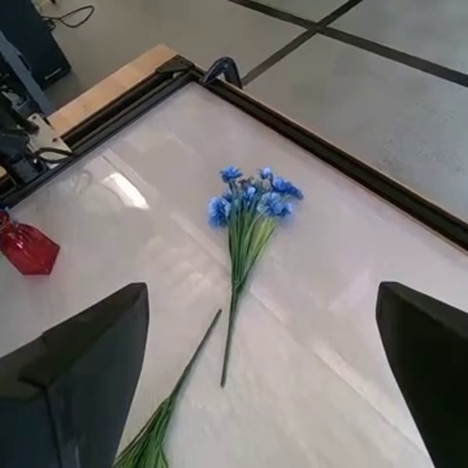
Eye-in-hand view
Q1. real length of the red vase in millimeters?
A1. 93 mm

Q2. What width must the gripper clear to close on the red vase in millimeters?
A2. 60 mm

Q3. please estimate depth for the red vase
(Unit: millimeters)
A3. 615 mm

